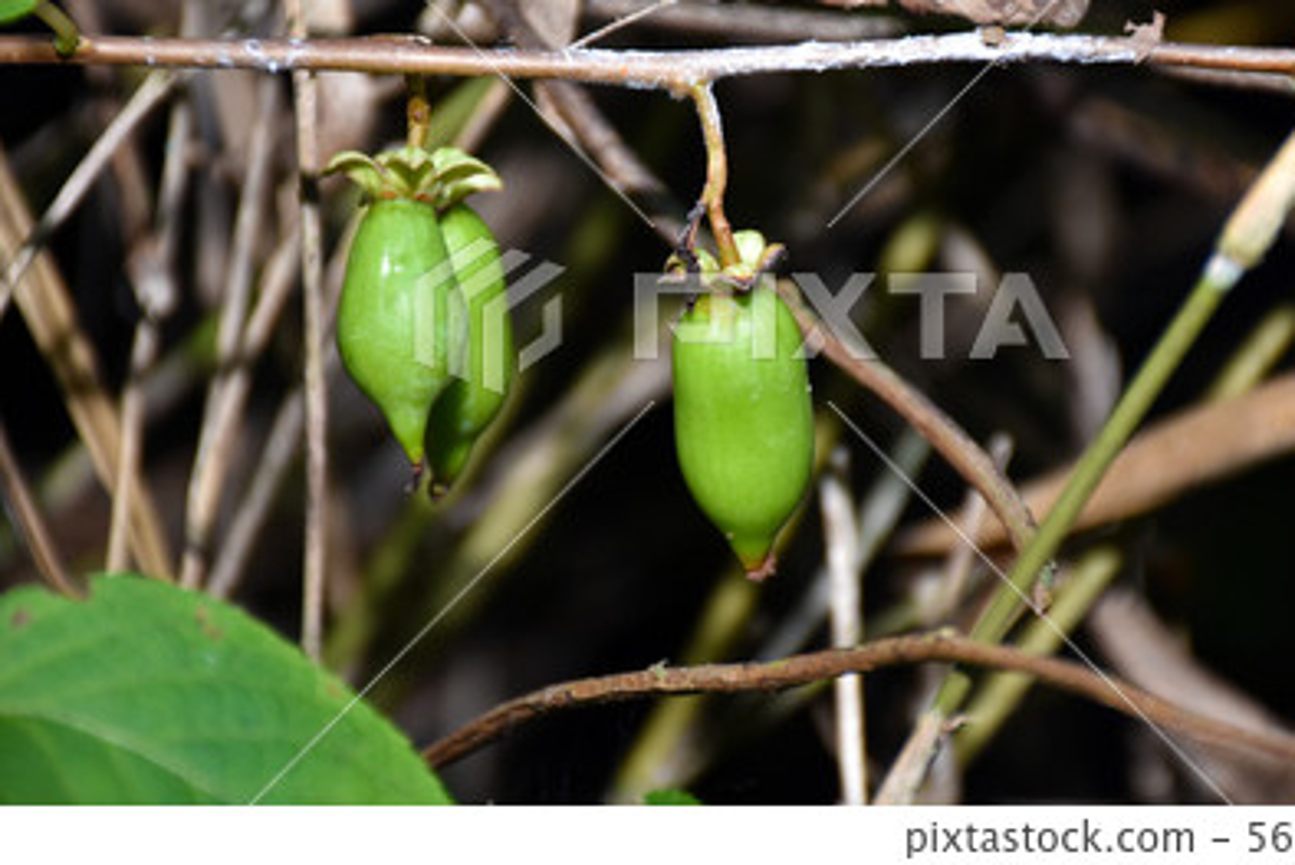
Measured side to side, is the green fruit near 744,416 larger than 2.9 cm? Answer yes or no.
No
